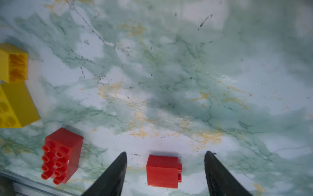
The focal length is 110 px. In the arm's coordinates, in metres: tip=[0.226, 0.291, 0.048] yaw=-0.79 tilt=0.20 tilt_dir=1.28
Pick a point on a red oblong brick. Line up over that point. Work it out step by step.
Red oblong brick: at (60, 155)
Going straight down, the gripper lands at: (166, 131)
Gap right in the image ≈ -0.122 m
Gap up in the image ≈ -0.025 m
Image right, in the arm's axes = (cos(yaw), sin(yaw)) = (cos(-0.79), sin(-0.79)) = (0.704, -0.710)
Image up, in the arm's axes = (-sin(yaw), cos(yaw)) = (0.710, 0.704)
Move = gap right × image right + gap up × image up = -0.122 × (0.704, -0.710) + (-0.025) × (0.710, 0.704) = (-0.104, 0.069) m
Target = tip + move = (0.226, 0.291) + (-0.104, 0.069) = (0.122, 0.360) m
Length of the move = √((-0.104)² + 0.069²) = 0.125 m
Already lined up (within 0.02 m)? 0.125 ≥ 0.02, so no
